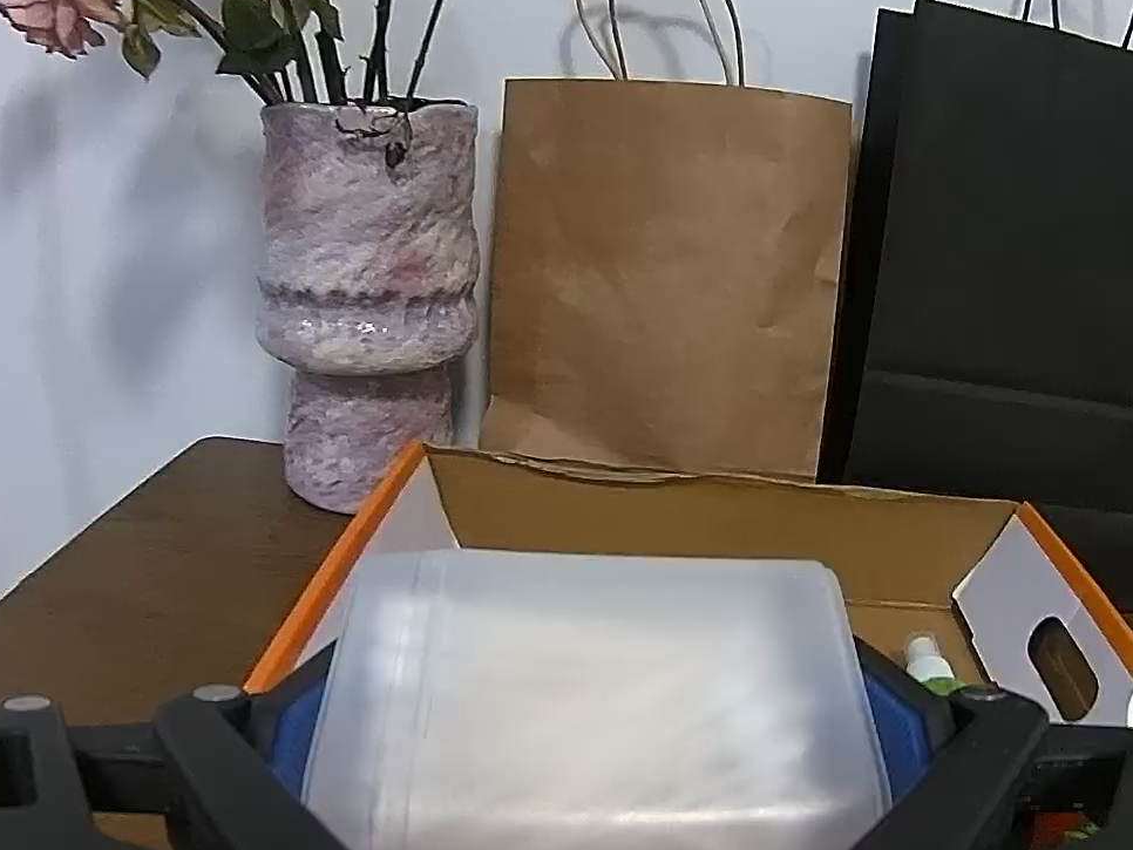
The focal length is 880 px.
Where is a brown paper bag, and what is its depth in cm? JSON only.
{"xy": [669, 285], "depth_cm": 48.0}
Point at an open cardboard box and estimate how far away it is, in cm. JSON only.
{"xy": [727, 514], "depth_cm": 44.3}
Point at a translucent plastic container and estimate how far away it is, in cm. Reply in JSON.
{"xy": [598, 707], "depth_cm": 10.3}
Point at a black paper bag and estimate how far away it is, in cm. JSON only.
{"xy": [1067, 308], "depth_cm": 41.8}
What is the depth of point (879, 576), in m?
0.45
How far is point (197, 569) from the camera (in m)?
0.43
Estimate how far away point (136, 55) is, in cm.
37.1
